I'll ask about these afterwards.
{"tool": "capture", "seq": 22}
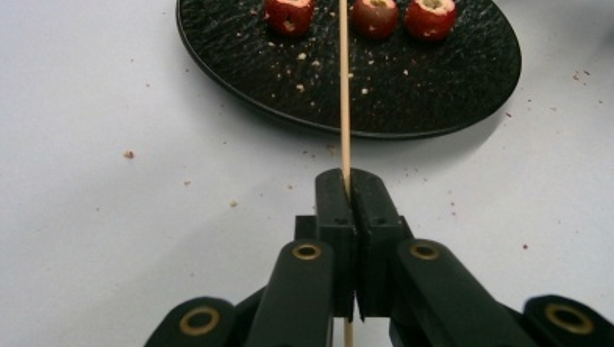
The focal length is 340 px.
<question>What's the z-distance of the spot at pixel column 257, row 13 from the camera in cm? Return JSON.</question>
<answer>{"estimate_cm": 21.4}</answer>
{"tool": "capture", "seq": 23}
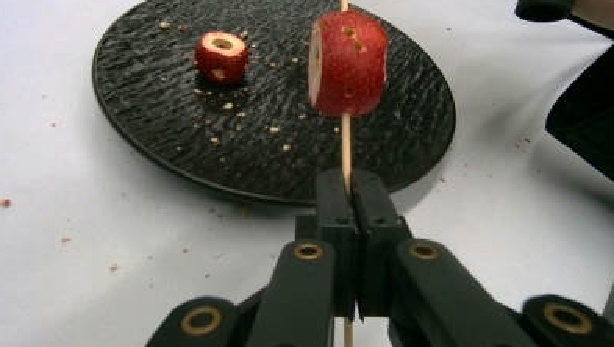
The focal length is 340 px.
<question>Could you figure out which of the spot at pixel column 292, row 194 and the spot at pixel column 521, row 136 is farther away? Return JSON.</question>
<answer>{"estimate": "spot at pixel column 521, row 136"}</answer>
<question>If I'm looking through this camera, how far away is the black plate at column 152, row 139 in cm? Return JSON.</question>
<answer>{"estimate_cm": 14.9}</answer>
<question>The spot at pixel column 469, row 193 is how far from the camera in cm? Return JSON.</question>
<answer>{"estimate_cm": 19.3}</answer>
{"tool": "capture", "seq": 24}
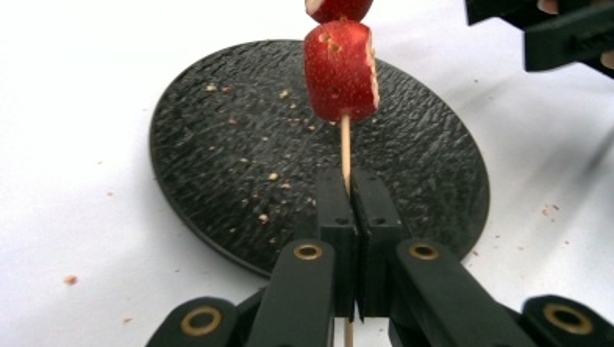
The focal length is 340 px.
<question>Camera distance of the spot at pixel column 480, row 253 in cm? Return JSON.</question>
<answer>{"estimate_cm": 20.1}</answer>
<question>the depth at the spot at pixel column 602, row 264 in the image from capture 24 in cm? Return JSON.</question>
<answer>{"estimate_cm": 21.3}</answer>
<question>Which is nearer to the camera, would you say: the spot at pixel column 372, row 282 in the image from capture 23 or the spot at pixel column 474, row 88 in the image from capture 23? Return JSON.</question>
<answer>{"estimate": "spot at pixel column 372, row 282 in the image from capture 23"}</answer>
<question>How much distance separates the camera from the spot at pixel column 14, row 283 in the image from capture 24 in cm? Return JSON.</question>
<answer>{"estimate_cm": 14.5}</answer>
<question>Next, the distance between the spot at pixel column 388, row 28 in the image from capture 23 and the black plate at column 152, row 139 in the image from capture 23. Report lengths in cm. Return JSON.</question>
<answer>{"estimate_cm": 19.4}</answer>
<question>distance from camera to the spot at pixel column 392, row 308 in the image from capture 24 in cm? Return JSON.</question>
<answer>{"estimate_cm": 7.0}</answer>
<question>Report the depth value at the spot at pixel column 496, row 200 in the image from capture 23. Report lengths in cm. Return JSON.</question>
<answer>{"estimate_cm": 19.3}</answer>
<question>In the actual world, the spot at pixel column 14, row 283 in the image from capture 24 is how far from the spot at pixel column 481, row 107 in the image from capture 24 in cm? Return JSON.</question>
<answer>{"estimate_cm": 34.6}</answer>
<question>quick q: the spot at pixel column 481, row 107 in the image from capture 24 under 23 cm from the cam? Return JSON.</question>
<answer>{"estimate": false}</answer>
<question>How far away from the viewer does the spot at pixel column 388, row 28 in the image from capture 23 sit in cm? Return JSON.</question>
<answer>{"estimate_cm": 25.8}</answer>
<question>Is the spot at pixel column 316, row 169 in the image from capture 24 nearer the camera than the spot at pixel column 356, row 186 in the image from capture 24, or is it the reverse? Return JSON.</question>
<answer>{"estimate": "spot at pixel column 356, row 186 in the image from capture 24"}</answer>
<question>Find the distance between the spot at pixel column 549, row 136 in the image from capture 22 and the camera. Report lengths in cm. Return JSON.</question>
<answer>{"estimate_cm": 19.6}</answer>
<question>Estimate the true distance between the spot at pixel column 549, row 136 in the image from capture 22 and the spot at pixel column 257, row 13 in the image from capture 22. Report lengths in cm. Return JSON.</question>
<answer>{"estimate_cm": 19.2}</answer>
